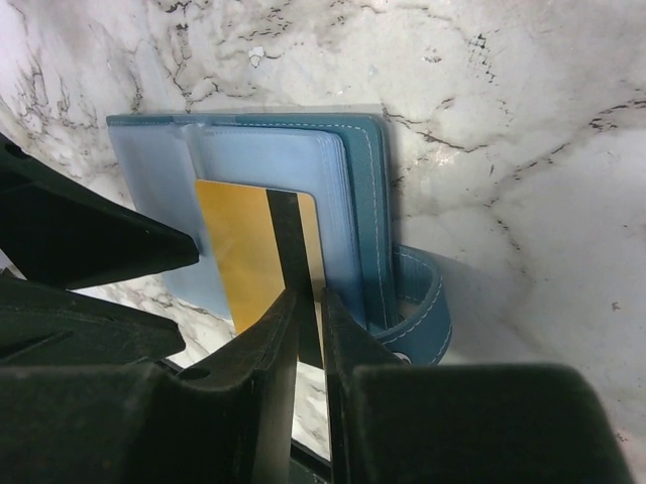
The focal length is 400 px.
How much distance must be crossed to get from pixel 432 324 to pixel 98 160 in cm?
22.0

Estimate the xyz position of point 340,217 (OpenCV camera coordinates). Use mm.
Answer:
(5, -8, 125)

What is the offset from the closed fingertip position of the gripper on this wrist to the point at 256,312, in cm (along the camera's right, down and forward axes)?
(-2.5, 1.1, 2.8)

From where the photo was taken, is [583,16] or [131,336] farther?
[131,336]

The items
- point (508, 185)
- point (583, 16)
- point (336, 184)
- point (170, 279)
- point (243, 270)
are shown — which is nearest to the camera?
point (583, 16)

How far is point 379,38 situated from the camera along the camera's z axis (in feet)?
0.333

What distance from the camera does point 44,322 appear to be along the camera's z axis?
0.120 metres

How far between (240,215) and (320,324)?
0.173 ft

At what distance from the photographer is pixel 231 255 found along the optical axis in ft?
0.548

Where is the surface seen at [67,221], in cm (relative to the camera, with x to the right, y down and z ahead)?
(-10.8, -1.0, 16.3)

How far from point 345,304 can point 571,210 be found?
7.6 centimetres

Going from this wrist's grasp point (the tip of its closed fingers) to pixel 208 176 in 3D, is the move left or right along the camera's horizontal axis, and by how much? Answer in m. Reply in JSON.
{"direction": "left", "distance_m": 0.040}

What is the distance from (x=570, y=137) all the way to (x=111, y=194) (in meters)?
0.249

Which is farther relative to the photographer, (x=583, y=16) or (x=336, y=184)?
(x=336, y=184)

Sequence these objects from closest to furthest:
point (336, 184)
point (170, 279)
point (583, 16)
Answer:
1. point (583, 16)
2. point (336, 184)
3. point (170, 279)

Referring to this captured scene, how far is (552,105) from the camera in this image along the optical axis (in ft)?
0.279

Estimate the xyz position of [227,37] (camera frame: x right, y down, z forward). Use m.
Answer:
(-0.033, -0.070, 0.133)

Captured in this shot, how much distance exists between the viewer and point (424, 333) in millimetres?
117

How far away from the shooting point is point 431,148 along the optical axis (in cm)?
10.6

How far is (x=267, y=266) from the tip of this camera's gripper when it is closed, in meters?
0.021

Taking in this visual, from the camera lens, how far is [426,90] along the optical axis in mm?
100

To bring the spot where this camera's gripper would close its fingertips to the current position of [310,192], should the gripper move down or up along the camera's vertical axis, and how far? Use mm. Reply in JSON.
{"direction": "up", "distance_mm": 36}

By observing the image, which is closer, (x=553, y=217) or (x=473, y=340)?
(x=553, y=217)

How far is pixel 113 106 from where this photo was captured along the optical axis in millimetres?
198

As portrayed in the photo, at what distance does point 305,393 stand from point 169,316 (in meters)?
0.127

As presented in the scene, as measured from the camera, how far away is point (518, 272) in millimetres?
107

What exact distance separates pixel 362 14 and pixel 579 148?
2.44 inches
